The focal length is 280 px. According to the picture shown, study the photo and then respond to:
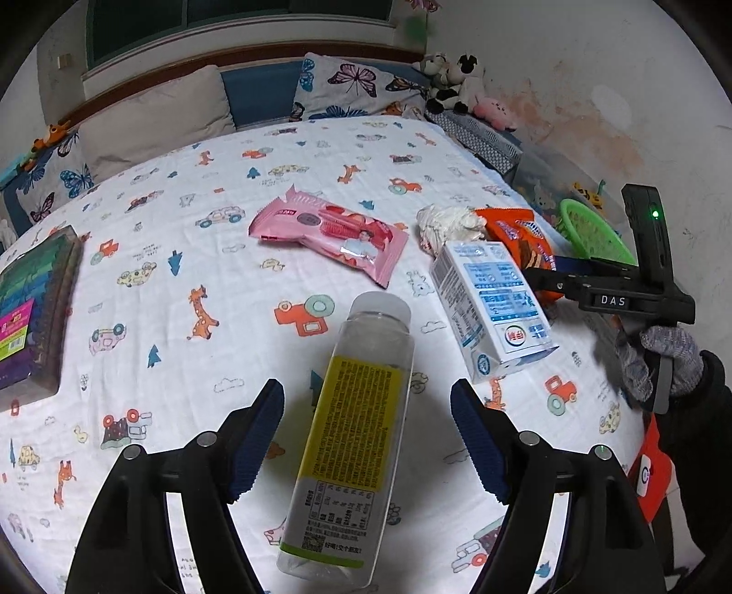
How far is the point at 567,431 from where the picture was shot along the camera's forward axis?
0.580 feet

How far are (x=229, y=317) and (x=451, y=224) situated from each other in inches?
7.57

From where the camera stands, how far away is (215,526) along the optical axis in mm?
42

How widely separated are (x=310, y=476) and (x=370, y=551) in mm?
43

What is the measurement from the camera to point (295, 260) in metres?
0.234

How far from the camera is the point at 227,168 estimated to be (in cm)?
31.1

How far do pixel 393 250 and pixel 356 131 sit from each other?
0.314 m

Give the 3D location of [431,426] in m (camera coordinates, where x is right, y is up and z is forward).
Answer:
(0.044, -0.076, 0.173)

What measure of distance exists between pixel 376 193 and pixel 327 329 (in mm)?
187

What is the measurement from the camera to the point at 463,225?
21.7 cm

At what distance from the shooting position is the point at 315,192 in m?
0.294

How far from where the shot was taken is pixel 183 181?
0.290m

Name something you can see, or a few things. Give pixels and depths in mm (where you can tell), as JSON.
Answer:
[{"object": "pink wrapper", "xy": [331, 236], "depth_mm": 214}, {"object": "clear plastic bottle", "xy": [354, 425]}]

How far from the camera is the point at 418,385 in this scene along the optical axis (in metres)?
0.189

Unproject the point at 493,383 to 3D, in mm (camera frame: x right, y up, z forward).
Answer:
(98, -55, 196)

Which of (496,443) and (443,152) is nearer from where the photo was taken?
(496,443)

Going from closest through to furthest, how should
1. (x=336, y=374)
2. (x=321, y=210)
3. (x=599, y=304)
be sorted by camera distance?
(x=336, y=374), (x=599, y=304), (x=321, y=210)

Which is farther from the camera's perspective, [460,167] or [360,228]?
[460,167]
